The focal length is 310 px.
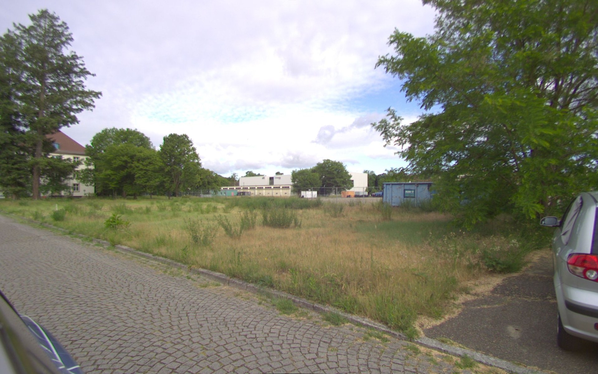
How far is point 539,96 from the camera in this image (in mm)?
5662

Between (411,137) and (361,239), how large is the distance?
11.1ft

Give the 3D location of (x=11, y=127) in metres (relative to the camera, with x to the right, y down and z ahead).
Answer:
(-42.25, -8.45, 46.38)

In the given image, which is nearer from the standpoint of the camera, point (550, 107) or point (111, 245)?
point (550, 107)

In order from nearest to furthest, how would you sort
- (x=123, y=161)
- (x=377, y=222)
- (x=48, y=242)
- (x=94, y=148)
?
1. (x=48, y=242)
2. (x=377, y=222)
3. (x=123, y=161)
4. (x=94, y=148)

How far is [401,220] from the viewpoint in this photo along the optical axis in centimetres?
1340

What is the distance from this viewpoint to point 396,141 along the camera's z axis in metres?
10.1

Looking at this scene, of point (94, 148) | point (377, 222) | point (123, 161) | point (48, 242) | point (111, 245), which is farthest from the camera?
point (94, 148)

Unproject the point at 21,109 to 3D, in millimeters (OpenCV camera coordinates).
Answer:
(-40366, -10970, 45950)

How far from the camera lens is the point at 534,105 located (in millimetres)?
5474

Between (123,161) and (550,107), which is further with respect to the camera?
(123,161)

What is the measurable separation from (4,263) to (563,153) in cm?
1156

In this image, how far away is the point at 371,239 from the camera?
881cm

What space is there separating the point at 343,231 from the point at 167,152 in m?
46.2

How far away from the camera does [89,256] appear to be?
769 cm

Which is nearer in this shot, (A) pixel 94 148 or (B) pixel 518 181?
(B) pixel 518 181

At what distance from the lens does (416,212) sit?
52.8 feet

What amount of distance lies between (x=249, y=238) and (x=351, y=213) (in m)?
9.00

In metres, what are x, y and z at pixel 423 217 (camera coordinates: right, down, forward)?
(5.46, 1.27, 13.12)

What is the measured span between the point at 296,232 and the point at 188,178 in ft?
145

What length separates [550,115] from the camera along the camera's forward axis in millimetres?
5927

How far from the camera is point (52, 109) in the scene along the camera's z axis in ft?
158

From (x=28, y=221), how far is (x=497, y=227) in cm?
2392
